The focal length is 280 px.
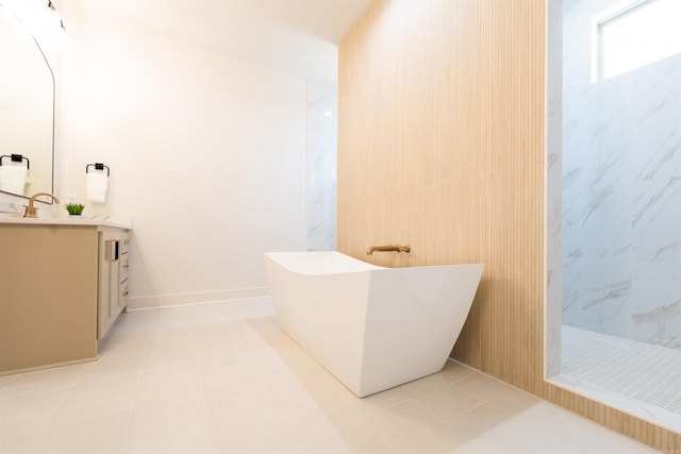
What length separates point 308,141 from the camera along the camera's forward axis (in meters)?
3.51

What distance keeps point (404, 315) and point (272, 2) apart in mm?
2659

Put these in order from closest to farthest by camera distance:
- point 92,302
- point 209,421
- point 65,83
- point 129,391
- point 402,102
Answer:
point 209,421
point 129,391
point 92,302
point 402,102
point 65,83

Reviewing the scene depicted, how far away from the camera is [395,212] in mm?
2066

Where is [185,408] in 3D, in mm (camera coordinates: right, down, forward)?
(-625, 734, 1136)

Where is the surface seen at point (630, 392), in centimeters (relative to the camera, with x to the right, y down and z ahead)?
(123, 71, 120)

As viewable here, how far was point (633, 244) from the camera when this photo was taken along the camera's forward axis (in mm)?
1986

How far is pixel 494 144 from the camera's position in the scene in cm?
145

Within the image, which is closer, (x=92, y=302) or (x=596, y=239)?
(x=92, y=302)

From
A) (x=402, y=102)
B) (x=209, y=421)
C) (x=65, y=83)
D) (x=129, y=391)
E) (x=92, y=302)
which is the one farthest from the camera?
(x=65, y=83)

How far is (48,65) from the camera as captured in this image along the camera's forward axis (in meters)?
2.17

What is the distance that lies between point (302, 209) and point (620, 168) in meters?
2.91

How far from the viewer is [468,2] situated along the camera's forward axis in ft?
5.24

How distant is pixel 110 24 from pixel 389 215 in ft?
10.2

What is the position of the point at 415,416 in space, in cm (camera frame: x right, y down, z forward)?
(30, 75, 111)

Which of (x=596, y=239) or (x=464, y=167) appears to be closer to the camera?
(x=464, y=167)

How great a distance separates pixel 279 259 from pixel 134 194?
5.62 ft

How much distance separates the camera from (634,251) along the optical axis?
1979mm

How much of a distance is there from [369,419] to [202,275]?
2444mm

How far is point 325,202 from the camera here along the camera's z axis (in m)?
3.62

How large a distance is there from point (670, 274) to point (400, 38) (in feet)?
7.90

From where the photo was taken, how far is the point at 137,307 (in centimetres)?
267

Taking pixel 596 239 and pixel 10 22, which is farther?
pixel 596 239
